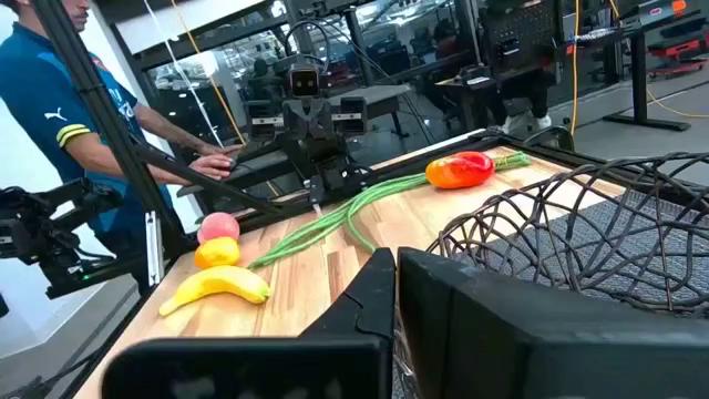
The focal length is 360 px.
[request] Say the depth of point (633, 29). [cm] Round it.
[reply] About 232 centimeters
[request] How far is point (300, 62) from where the picture was taken in cm? Round it.
[reply] About 60 centimeters
[request] How far does the camera sit from point (523, 266) in cm? Round it.
[reply] About 38 centimeters
[request] Okay, point (612, 136) versus point (419, 190): which one's closer to the camera?
[reply] Point (419, 190)
[request] How far is point (523, 266) from point (633, 29) in cm? Round it.
[reply] About 278 centimeters
[request] Point (392, 75) is how far from the camera in cm? Round it.
[reply] About 364 centimeters
